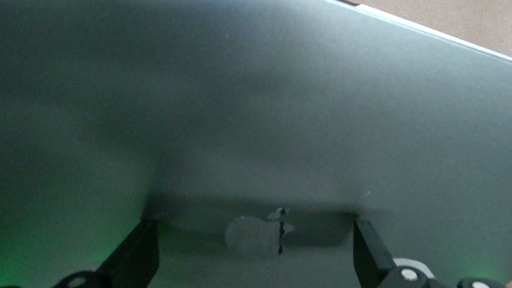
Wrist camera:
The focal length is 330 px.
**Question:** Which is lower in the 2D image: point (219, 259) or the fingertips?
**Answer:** point (219, 259)

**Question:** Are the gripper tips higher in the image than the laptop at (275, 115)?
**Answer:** no

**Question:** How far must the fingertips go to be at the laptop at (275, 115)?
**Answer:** 65 millimeters

